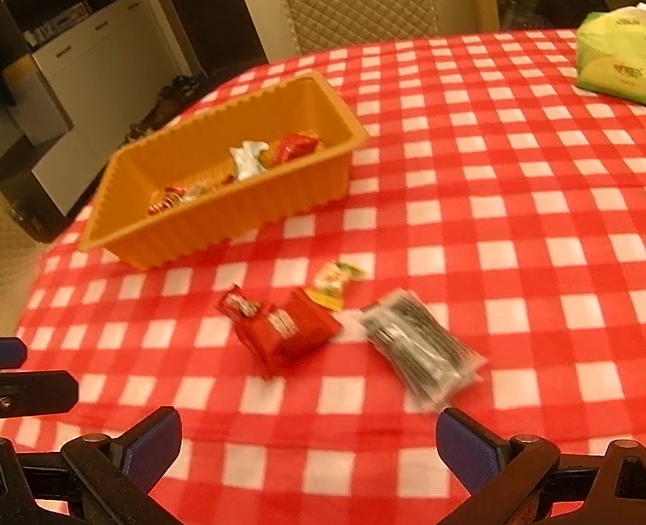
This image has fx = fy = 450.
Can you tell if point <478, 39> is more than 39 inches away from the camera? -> No.
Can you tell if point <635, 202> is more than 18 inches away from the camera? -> No.
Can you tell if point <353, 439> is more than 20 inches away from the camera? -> No.
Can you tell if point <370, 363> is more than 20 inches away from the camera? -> No.
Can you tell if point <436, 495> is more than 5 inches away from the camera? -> Yes.
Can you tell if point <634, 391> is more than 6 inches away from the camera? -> Yes.
